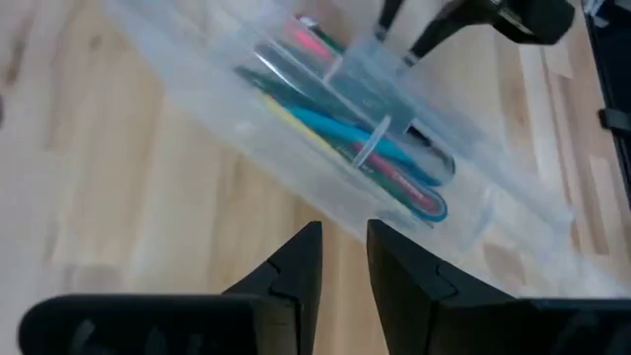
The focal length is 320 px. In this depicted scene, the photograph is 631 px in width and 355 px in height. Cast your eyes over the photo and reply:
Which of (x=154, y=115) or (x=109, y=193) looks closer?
(x=109, y=193)

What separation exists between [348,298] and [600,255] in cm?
29.1

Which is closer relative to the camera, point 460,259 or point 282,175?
point 282,175

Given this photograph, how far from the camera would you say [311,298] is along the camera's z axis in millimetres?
72

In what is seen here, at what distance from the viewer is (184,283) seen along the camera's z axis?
18.9 cm

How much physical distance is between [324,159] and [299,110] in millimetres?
38

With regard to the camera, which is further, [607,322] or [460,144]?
[460,144]

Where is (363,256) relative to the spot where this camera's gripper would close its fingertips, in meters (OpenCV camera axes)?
(0.023, 0.037, 0.124)

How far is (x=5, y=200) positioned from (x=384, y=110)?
0.243 meters

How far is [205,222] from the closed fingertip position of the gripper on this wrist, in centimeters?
12.3

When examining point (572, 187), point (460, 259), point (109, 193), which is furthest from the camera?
point (572, 187)

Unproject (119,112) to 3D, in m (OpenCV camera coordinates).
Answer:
(-0.125, -0.043, 0.200)

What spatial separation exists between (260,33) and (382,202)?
16.3cm

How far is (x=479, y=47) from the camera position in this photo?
0.345 m

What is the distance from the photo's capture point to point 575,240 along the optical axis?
320 millimetres

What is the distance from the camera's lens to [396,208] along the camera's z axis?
0.238 meters

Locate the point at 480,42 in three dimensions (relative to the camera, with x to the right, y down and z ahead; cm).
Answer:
(17.9, -15.2, 34.8)

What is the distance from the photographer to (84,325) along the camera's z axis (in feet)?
0.115

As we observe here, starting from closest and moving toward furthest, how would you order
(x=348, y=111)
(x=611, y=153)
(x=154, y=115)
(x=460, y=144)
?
(x=154, y=115) → (x=348, y=111) → (x=460, y=144) → (x=611, y=153)

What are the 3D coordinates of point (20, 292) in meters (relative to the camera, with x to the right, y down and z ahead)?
(-0.152, 0.057, 0.162)

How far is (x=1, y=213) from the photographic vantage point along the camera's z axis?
16.7cm

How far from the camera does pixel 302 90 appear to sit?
234 mm

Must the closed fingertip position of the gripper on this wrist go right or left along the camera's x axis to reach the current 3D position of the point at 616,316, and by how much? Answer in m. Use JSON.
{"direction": "right", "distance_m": 0.023}

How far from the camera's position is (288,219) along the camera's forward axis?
22.1 centimetres

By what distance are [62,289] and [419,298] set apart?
0.627 feet

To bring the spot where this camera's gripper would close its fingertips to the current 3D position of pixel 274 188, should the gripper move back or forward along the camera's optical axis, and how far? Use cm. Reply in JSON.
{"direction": "forward", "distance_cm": 11.4}

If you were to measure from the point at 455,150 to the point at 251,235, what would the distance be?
19.9 centimetres
